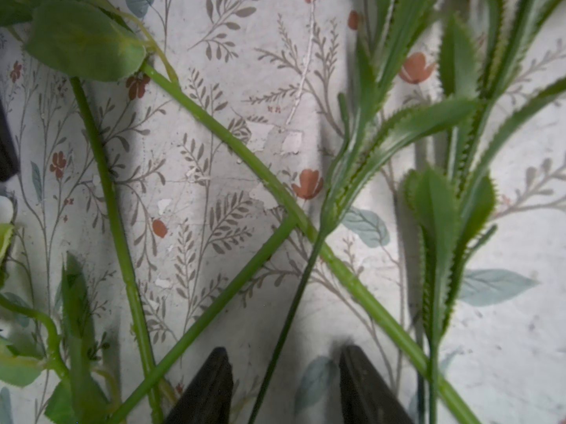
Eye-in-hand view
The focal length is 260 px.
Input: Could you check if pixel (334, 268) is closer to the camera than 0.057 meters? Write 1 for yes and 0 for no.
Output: 0
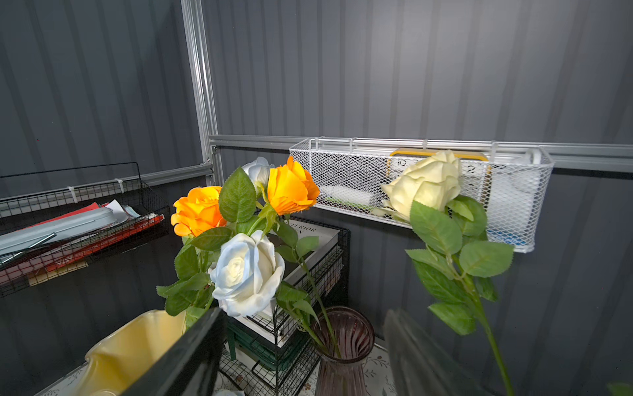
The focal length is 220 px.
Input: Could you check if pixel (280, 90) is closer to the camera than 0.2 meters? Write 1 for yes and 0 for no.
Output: 0
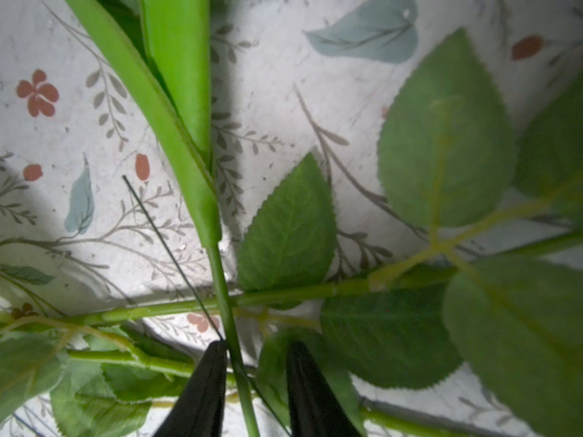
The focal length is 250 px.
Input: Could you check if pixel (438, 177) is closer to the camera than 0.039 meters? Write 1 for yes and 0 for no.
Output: 0
